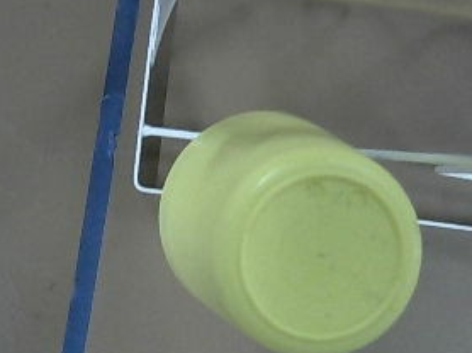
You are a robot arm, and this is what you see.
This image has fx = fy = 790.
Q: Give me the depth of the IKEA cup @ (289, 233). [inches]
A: approximately 8.0 inches
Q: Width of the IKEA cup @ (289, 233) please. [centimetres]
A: approximately 5.5 centimetres
